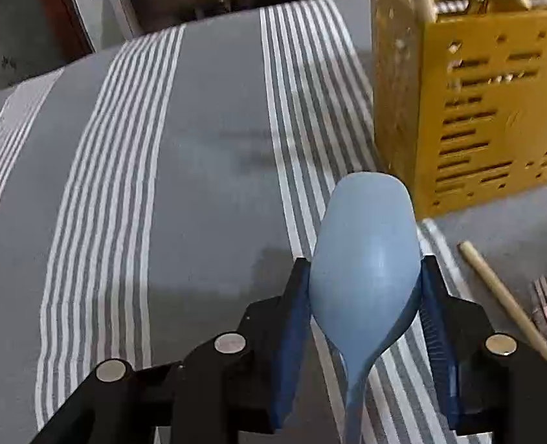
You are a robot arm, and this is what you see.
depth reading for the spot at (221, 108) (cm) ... 32.0
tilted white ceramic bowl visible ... false
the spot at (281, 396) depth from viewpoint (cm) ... 7.6
